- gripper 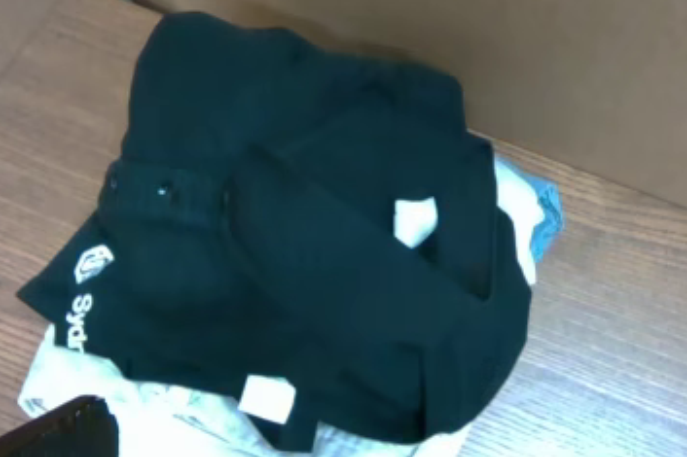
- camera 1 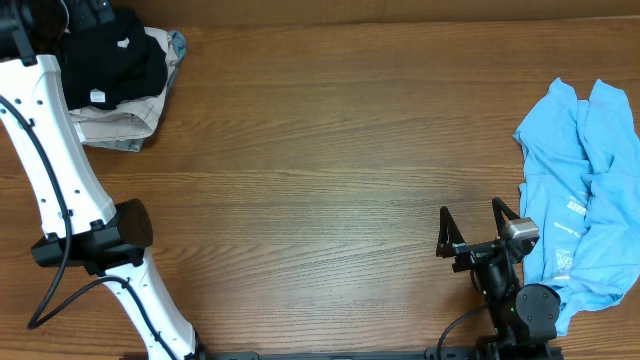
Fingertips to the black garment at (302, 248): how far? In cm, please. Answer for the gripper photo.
23.5

